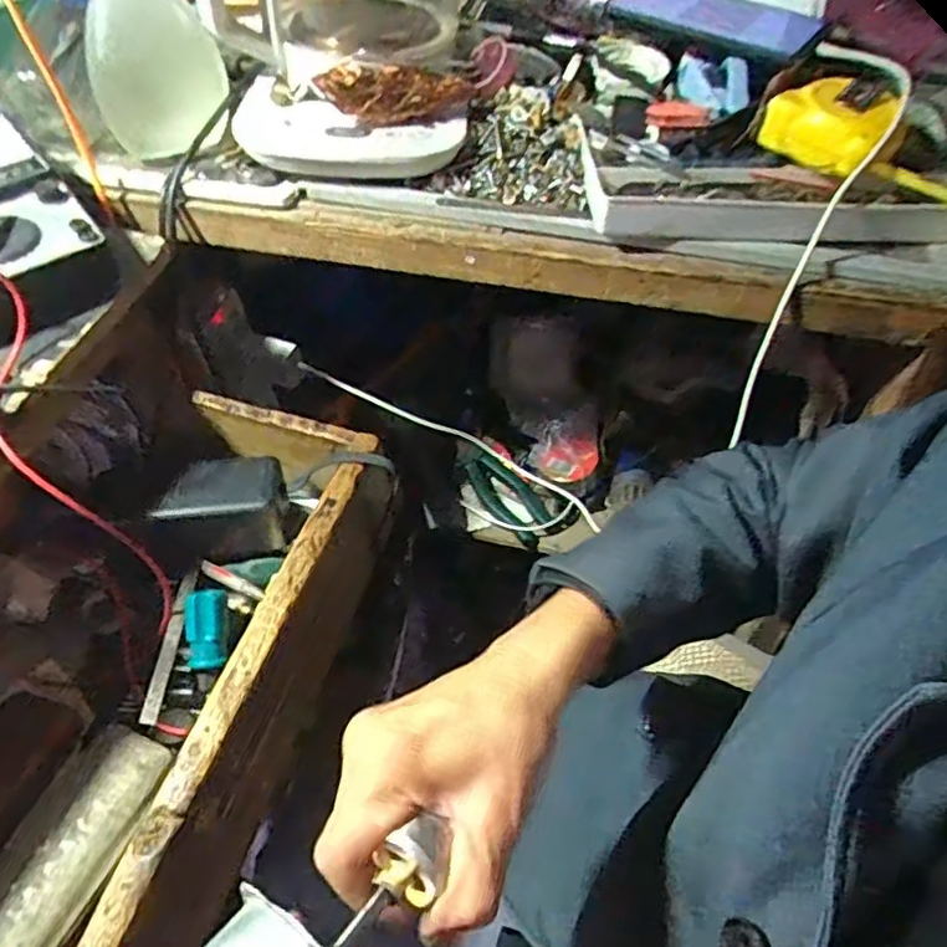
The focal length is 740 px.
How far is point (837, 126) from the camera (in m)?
0.49
